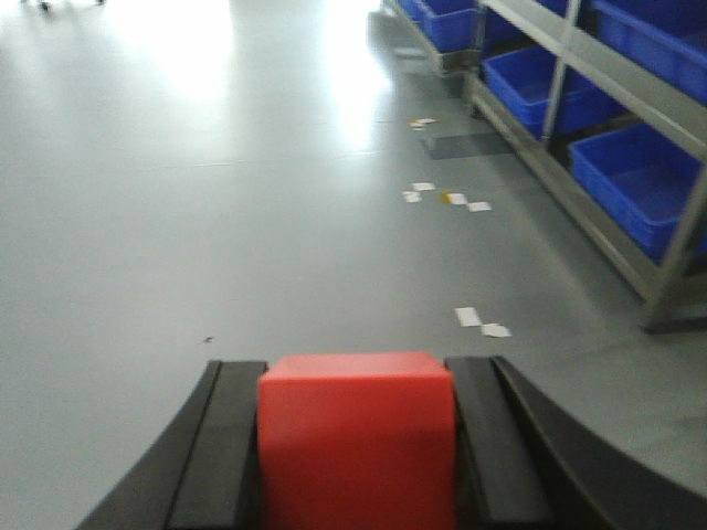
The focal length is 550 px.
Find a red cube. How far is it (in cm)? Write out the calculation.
Position in the image: (357, 425)
Endpoints: (259, 441), (454, 441)
Span in the image = 454 − 259 = 195 px
Real span ≈ 3.4 cm
Distance = focal length × real span ÷ span in the image = 550 × 3.4 ÷ 195 = 9.6 cm
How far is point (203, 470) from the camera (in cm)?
8.5
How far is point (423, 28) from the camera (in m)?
2.604
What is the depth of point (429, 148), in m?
2.203
